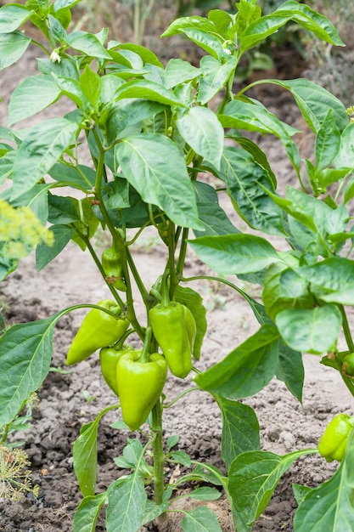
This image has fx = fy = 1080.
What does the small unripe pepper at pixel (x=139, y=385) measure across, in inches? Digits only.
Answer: 2.2
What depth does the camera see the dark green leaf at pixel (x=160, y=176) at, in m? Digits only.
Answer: 1.170
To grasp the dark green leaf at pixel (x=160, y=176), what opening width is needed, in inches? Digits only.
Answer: 2.4
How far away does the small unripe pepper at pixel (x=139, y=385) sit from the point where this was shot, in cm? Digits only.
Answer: 130.6
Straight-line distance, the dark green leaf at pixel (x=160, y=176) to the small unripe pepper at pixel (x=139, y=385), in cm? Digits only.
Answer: 27.8
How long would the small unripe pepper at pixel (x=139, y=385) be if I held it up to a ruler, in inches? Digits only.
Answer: 3.8
